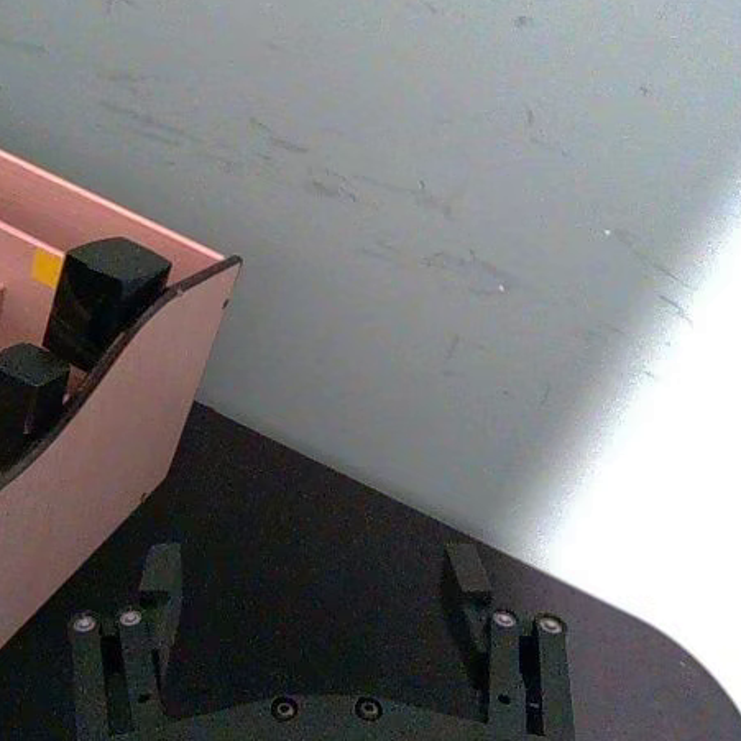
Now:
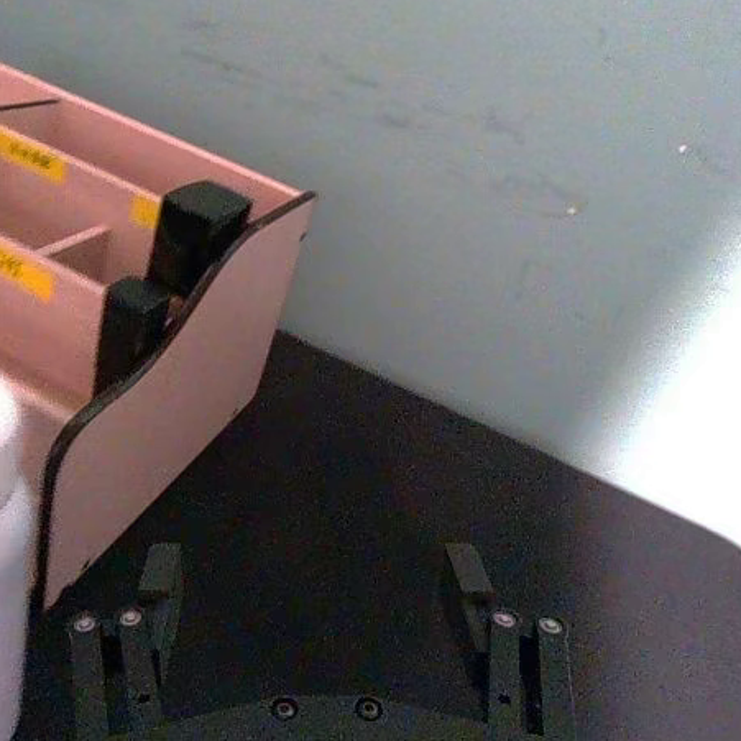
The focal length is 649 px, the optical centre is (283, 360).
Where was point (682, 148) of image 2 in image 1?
[608, 232]
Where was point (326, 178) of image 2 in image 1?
[251, 243]
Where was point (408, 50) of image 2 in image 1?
[339, 117]
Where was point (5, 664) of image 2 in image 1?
out of view
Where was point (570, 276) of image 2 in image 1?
[500, 354]
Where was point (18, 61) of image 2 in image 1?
out of view
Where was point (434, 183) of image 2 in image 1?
[363, 253]
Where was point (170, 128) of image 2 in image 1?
[83, 183]
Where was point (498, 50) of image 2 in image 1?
[430, 124]
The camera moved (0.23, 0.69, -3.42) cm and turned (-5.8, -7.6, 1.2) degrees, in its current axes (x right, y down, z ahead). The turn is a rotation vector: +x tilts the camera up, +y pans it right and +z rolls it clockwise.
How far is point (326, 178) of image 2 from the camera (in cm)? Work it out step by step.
Same point in image 1: (251, 243)
Lens distortion: small
Without the rotation = (251, 243) rotated by (5.8, 7.6, -1.2) degrees = (334, 173)
Parallax in x = 334 − 326 = 8 px, too small to triangulate
Estimated depth ≈ 44.7 cm
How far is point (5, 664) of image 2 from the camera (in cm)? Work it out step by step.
Same point in image 1: out of view, so can't triangulate
Estimated depth ≈ 18.1 cm
